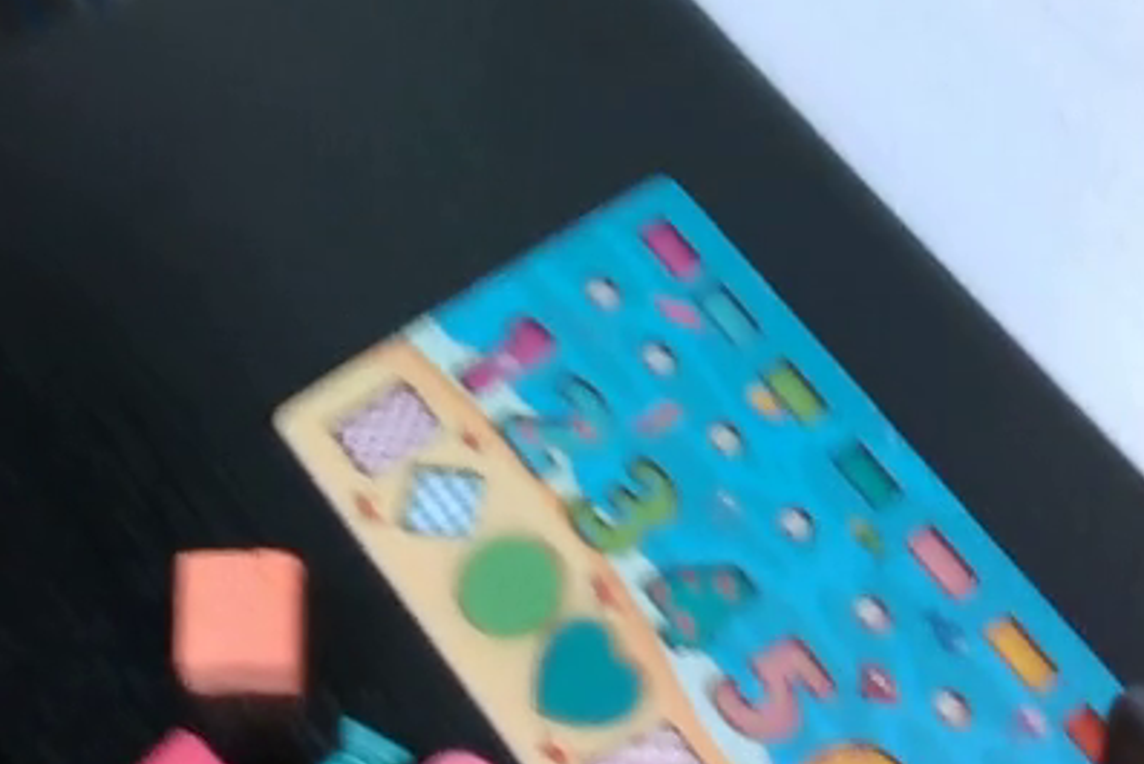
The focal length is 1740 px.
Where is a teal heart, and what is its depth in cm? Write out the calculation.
Position in the image: (586, 684)
Edges: (589, 621), (589, 725)
Size in pixels = 725 - 621 = 104 px
True size ~ 3.4 cm
Depth = focal length * true size / size in pixels = 1740 * 3.4 / 104 = 56.9 cm
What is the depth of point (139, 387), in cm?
61.0
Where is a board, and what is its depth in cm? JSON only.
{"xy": [805, 713], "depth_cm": 57.2}
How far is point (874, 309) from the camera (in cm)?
64.6
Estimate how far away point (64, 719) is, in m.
0.556
